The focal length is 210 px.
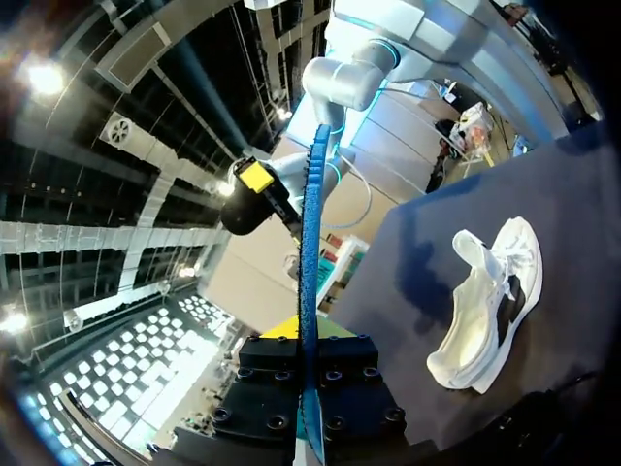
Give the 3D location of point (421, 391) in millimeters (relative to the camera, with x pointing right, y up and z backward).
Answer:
(211, -287, -259)

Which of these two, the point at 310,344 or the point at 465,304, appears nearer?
the point at 310,344

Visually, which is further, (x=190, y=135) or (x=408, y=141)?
(x=190, y=135)

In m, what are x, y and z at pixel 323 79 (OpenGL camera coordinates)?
(0.036, 0.384, -0.386)

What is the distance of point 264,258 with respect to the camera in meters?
2.52

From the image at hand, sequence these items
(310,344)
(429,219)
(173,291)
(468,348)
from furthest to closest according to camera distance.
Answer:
1. (173,291)
2. (429,219)
3. (468,348)
4. (310,344)

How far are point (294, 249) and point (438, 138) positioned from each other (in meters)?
2.53

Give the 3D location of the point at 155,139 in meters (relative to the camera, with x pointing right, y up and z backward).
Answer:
(-3.454, 2.228, -3.269)

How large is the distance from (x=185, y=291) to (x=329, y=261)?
25.318 ft

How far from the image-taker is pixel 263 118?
642.2cm

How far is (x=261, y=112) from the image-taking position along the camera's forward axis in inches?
239.08

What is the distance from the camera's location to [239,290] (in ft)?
8.54

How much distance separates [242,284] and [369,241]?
1.72 m

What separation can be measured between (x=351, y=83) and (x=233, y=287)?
2.71 m

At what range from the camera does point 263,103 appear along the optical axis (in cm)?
581.7

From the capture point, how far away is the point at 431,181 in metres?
2.25

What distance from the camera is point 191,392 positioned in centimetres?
443.8

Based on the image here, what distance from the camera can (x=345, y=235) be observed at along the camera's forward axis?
2.29 metres

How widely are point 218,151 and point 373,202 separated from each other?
5674mm

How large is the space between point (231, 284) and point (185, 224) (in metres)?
4.97

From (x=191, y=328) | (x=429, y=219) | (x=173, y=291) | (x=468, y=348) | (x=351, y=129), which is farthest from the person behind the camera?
(x=173, y=291)

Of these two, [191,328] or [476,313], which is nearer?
[476,313]

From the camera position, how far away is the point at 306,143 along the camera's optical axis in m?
2.06
